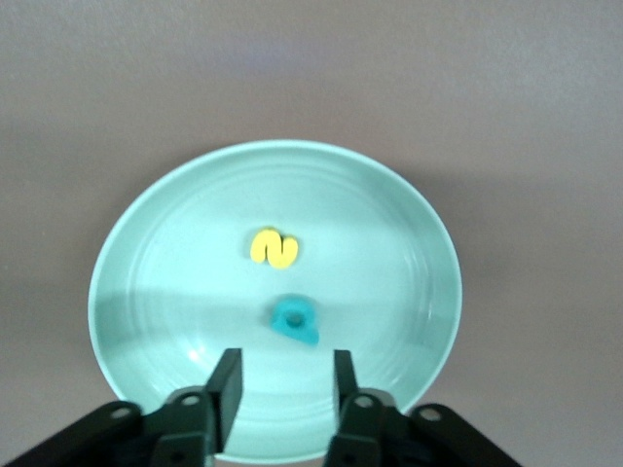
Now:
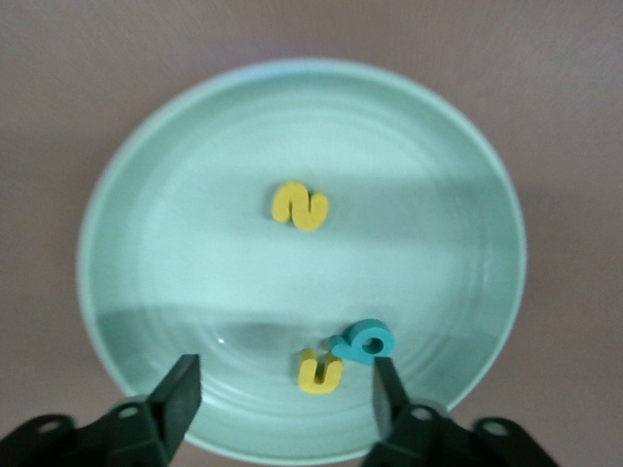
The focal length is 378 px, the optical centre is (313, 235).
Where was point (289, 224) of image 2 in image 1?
[265, 263]
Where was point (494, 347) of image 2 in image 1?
[439, 361]
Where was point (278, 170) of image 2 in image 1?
[255, 219]
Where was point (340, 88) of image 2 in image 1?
[304, 155]
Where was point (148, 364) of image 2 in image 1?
[145, 381]
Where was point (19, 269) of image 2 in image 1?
[32, 303]
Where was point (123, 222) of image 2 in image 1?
[123, 266]
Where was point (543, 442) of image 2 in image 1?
[490, 436]
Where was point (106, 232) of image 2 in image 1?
[110, 275]
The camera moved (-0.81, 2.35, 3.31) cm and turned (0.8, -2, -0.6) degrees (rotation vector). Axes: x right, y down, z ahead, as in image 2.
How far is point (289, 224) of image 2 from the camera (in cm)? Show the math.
Same point in image 1: (265, 263)
Lens distortion: small
Without the rotation = (265, 263) rotated by (-0.8, 2, 0.6) degrees = (278, 268)
Shift in y = 268 − 224 = 44 px
Pixels from centre = 268 − 235 = 33 px
Depth = (focal length × move down − pixels from centre × move ahead) ÷ shift = (378 × 2.35 − 33 × 3.31) ÷ 44 = (888.3 − 109.23) ÷ 44 = 779.07 ÷ 44 = 17.7 cm
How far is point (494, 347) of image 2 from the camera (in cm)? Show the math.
Same point in image 1: (439, 361)
Lens distortion: small
Without the rotation = (439, 361) rotated by (-0.8, 2, 0.6) degrees = (453, 370)
Shift in x = 453 − 494 = -41 px
Pixels from centre = 453 − 313 = 140 px
Depth = (focal length × move right − pixels from centre × move ahead) ÷ shift = (378 × (-0.81) − 140 × 3.31) ÷ (-41) = (-306.18 − 463.4) ÷ (-41) = -769.58 ÷ (-41) = 18.8 cm
